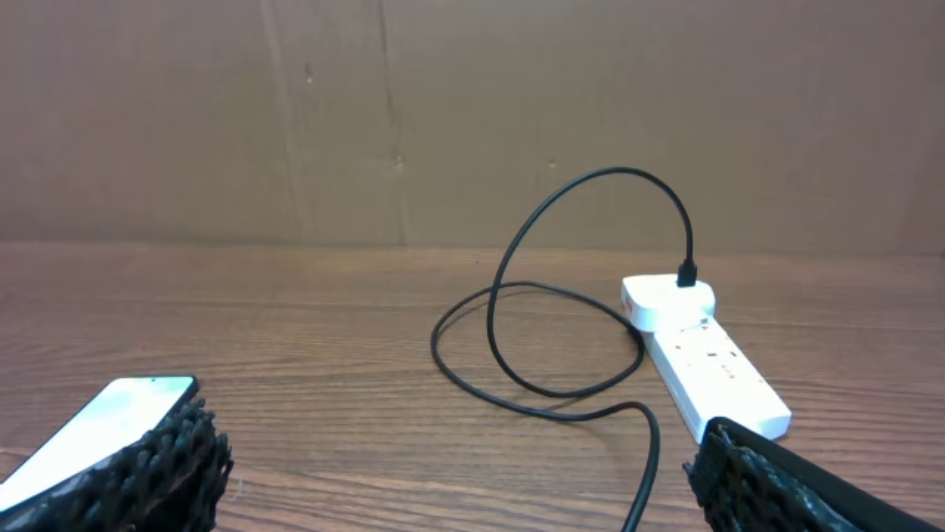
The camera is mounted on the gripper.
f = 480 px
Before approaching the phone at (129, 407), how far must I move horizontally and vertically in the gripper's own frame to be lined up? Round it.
The gripper should go 10 in left and 7 in down.
